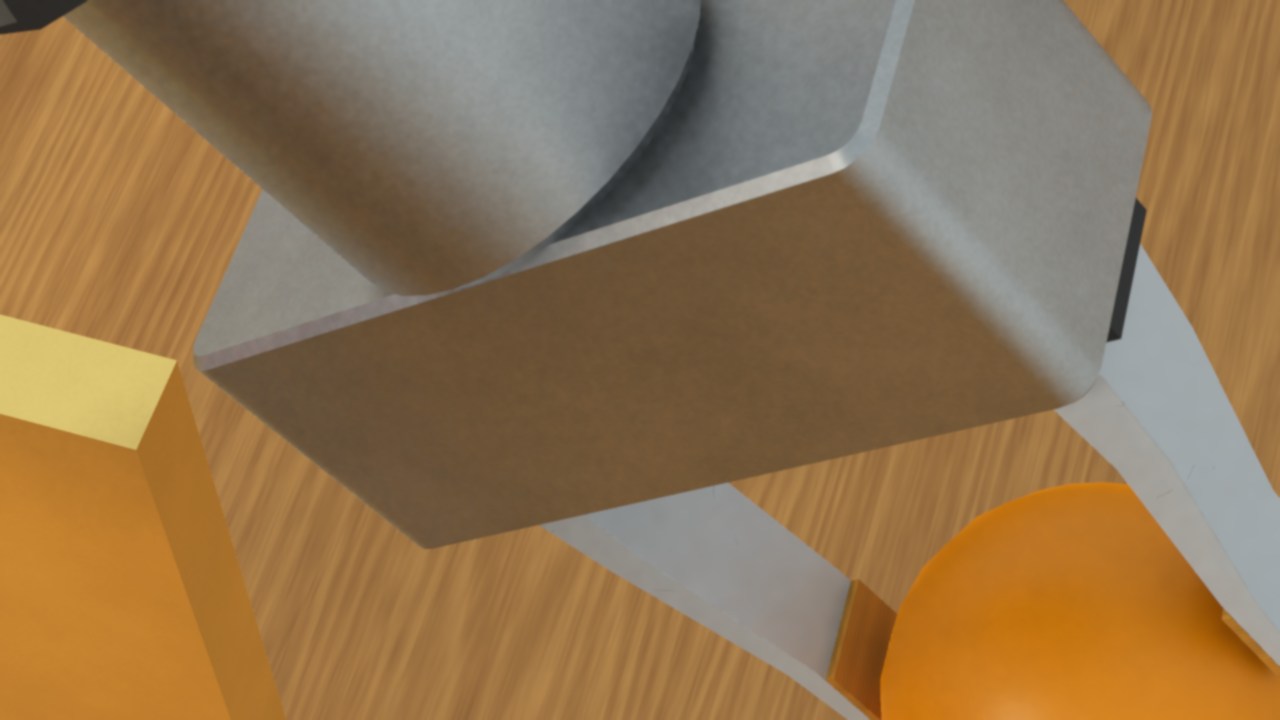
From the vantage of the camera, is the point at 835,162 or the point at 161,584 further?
the point at 161,584

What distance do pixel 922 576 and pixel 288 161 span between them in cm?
16.2

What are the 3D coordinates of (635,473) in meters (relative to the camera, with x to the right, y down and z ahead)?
(-0.001, 0.017, 0.387)

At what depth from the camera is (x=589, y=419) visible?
378 millimetres

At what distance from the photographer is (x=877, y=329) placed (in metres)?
0.341

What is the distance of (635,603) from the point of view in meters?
1.584

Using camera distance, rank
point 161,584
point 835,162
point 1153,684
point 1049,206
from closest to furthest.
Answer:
point 835,162 < point 1049,206 < point 1153,684 < point 161,584

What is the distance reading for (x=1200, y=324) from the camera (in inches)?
66.38

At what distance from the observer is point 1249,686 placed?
1.371 ft

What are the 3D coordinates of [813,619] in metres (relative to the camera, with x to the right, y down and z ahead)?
(0.031, 0.046, 0.463)

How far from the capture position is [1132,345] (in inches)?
14.58

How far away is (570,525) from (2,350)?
12.4cm

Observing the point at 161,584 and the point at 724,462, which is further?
the point at 161,584

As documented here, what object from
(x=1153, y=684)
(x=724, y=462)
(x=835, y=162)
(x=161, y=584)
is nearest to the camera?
(x=835, y=162)

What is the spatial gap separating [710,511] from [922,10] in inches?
5.71

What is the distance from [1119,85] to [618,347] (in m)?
0.079

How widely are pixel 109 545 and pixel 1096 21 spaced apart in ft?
4.572

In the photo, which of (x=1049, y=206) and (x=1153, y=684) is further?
(x=1153, y=684)

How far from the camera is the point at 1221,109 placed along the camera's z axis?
177.6 cm

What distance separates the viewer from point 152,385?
483 mm

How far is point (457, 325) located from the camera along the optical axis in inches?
14.45

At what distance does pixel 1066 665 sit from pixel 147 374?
18.0cm

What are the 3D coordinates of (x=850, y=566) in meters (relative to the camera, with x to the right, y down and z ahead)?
(0.130, 0.127, 1.596)
